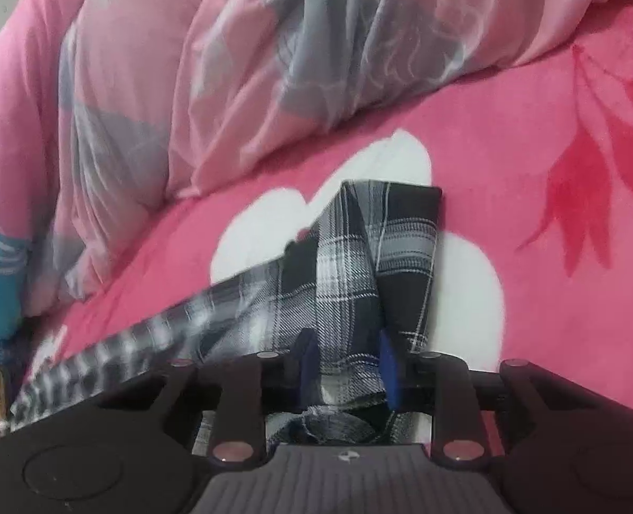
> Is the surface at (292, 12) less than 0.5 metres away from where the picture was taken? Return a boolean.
true
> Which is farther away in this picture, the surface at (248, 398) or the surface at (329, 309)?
the surface at (329, 309)
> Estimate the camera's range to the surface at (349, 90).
approximately 0.250 metres
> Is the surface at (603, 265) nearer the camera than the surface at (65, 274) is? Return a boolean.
true
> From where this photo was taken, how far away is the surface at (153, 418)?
approximately 0.066 metres
